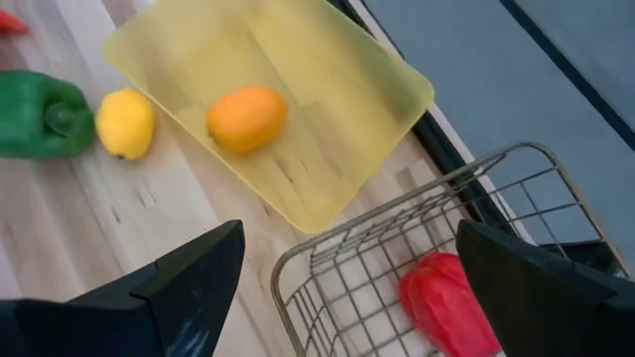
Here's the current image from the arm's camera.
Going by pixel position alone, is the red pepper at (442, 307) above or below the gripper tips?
Below.
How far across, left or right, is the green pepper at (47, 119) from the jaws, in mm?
242mm to the left.
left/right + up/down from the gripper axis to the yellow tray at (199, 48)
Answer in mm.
151mm to the left, 70mm up.
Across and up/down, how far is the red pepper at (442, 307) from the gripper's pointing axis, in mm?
81mm to the right, 122mm down.
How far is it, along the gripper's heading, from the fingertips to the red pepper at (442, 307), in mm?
Roughly 101mm.
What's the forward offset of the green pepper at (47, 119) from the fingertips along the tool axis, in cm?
Roughly 17.1cm.
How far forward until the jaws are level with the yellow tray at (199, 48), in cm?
Roughly 29.7cm.
